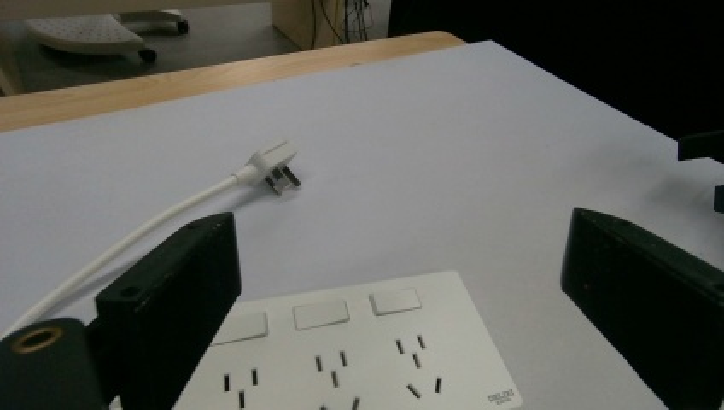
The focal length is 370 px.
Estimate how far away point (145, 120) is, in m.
0.340
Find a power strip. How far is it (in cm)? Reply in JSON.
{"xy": [381, 345], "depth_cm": 19.7}
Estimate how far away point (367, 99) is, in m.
0.422
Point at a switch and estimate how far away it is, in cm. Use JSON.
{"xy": [325, 313], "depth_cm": 20.5}
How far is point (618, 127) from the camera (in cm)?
46.2
